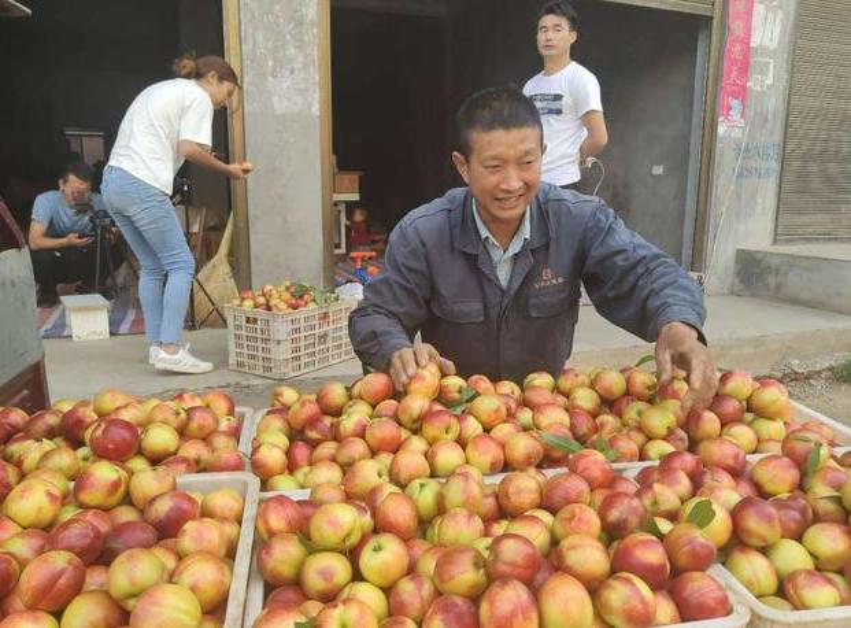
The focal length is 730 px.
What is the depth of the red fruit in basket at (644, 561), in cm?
128.0
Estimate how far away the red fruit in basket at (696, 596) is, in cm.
124.1
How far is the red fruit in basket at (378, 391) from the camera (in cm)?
201.4
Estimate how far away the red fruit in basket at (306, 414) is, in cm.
196.1
